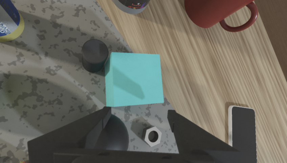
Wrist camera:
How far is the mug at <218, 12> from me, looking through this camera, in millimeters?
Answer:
It's 266 mm away.
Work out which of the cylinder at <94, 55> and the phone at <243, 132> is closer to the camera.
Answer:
The cylinder.
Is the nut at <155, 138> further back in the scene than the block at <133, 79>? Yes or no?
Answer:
Yes
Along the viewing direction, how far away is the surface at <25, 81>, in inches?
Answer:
I'd say 7.5 in.
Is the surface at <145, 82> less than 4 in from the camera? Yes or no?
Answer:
No
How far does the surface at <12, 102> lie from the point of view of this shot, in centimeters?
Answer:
Close to 18.2 cm.
